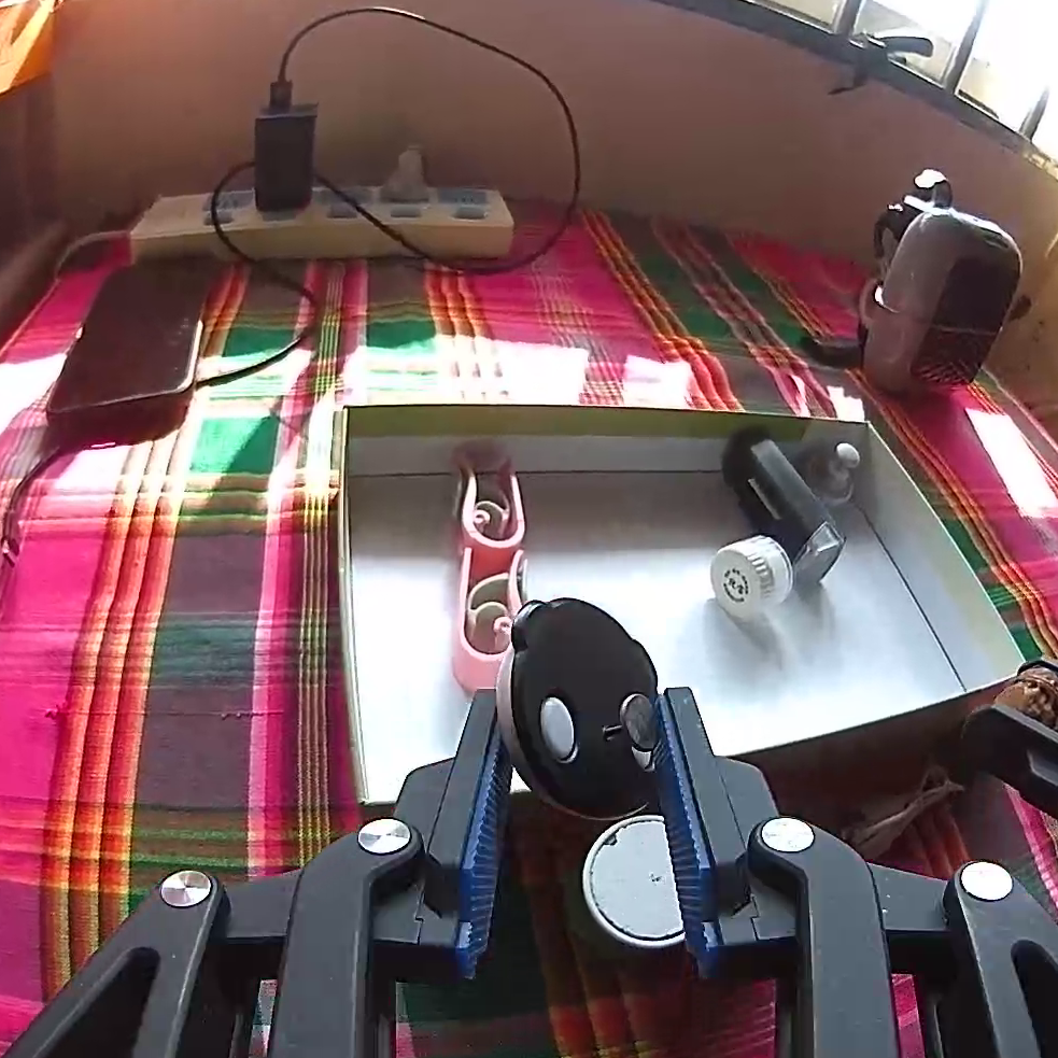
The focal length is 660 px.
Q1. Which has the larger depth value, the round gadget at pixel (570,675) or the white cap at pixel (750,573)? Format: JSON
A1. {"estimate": "white cap"}

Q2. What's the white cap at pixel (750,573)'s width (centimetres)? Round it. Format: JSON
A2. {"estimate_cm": 3}

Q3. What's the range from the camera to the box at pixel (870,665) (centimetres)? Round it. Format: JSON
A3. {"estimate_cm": 24}

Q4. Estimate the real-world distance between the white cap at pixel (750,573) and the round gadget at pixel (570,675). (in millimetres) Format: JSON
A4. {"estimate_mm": 131}

